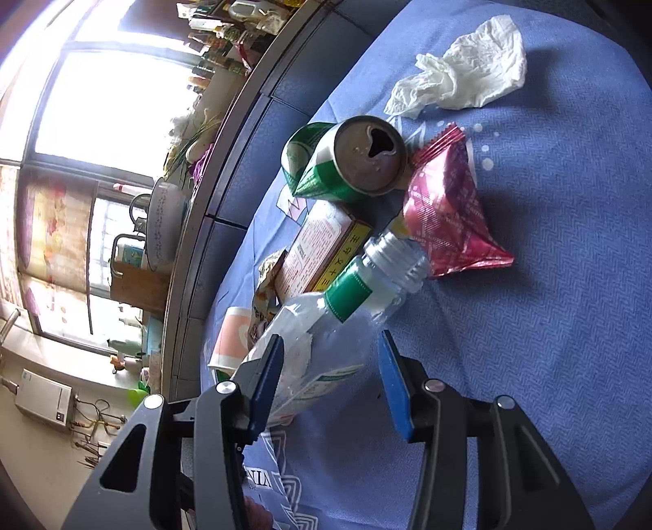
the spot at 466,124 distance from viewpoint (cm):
12.0
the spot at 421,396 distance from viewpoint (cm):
7.0
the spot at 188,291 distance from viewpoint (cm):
73.8
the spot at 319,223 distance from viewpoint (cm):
21.5
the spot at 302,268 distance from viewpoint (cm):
22.9
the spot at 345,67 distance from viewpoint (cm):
55.1
